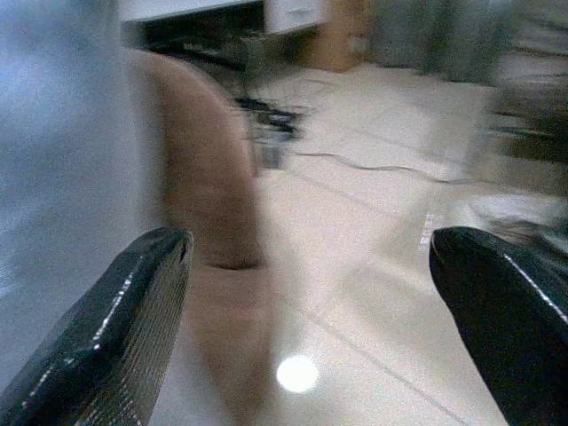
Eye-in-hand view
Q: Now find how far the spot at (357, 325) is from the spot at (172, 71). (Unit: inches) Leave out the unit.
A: 30.3
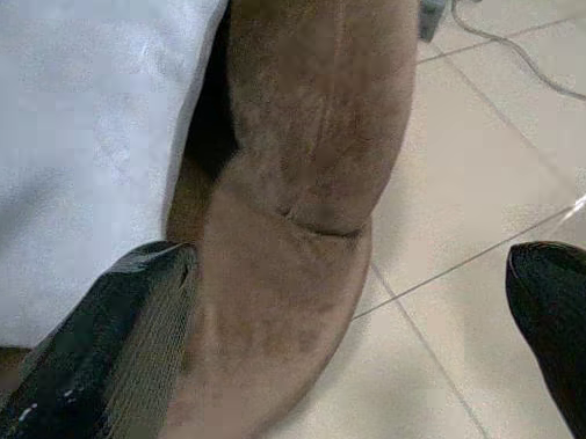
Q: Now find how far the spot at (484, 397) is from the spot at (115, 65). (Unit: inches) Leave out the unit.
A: 30.1
